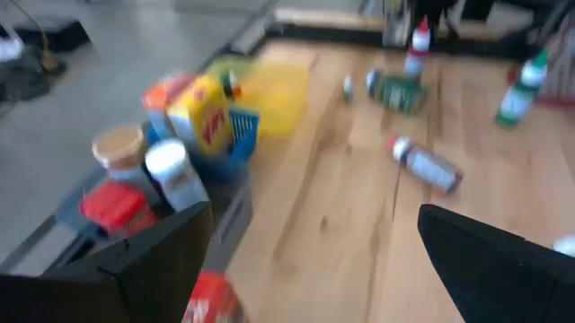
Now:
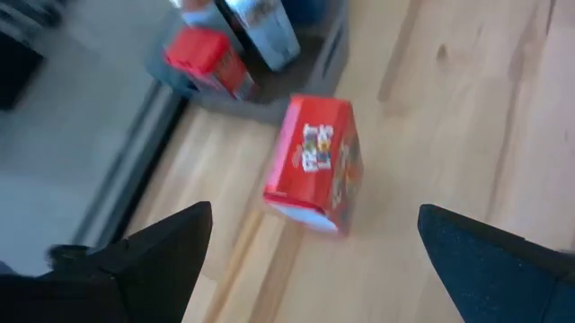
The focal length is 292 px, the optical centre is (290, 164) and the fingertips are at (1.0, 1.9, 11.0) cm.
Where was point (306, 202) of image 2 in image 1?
out of view
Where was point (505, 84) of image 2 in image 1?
[367, 257]
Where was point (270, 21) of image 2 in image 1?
[187, 188]
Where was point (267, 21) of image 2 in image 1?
[183, 188]
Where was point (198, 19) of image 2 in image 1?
[122, 176]
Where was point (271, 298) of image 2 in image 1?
out of view
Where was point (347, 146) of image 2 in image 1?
[226, 315]
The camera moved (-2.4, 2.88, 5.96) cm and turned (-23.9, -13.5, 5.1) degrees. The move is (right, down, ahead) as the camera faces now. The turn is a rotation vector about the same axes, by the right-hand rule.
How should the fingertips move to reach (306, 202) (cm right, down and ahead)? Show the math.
Same point in image 1: out of view, so can't triangulate
Depth by eye ~ 15.4 cm
Right of the camera = (x - centre x) * depth / focal length = (306 - 290) * 15.4 / 292 = 0.8 cm
Down from the camera = (y - centre y) * depth / focal length = (202 - 164) * 15.4 / 292 = 2.0 cm
Offset = (right, down, depth) - fingertips = (0.8, 2.0, 15.4) - (1.0, 1.9, 11.0) = (-0.2, 0.1, 4.4) cm
Is that point where the fingertips would close? no
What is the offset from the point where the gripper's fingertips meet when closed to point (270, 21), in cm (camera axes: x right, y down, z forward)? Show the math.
Same point in image 1: (187, 188)
Lens distortion: small
With the camera's turn undone = (187, 188) rotated by (23.9, 13.5, -5.1) degrees = (254, 70)
Parallax in y = 70 - 21 = 49 px
Pixels from centre = 70 - 164 = -94 px
Depth = (focal length * move down - pixels from centre * move ahead) / parallax = (292 * 2.88 - (-94) * 5.96) / 49 = (840.96 - (-560.24)) / 49 = 1401.2 / 49 = 28.6 cm
Right of the camera ~ -1.9 cm
Down from the camera ~ -14.2 cm
Offset = (right, down, depth) - fingertips = (-1.9, -14.2, 28.6) - (1.0, 1.9, 11.0) = (-2.9, -16.1, 17.6) cm
Is that point where the fingertips would close? no
